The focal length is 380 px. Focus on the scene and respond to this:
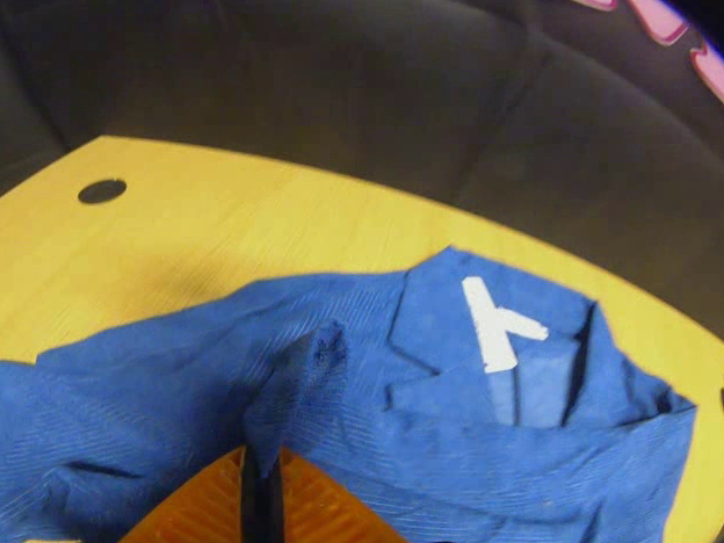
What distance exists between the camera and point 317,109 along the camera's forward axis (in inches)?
13.86

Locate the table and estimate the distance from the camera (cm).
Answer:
(209, 222), 30.6 cm

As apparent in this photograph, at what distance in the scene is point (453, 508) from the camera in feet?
0.52

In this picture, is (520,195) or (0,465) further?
(520,195)

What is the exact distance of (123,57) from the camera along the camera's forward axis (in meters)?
0.29

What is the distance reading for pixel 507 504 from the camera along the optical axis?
0.17 metres

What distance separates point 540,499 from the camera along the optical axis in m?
0.17

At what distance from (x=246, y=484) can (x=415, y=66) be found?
1.206 ft

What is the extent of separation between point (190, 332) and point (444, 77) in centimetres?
32.6

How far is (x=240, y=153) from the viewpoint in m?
0.41

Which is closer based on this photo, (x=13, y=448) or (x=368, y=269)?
(x=13, y=448)

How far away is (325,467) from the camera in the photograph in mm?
162

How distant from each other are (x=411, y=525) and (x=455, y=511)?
0.03 m

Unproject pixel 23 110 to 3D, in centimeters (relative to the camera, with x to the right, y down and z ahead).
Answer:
(-37.8, -24.8, 27.1)

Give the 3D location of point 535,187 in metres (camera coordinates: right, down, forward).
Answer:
(0.193, -0.104, 0.365)

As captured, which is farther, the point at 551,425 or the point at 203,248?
the point at 203,248

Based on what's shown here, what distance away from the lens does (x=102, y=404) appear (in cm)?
15.0

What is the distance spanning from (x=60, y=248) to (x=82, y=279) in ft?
0.19
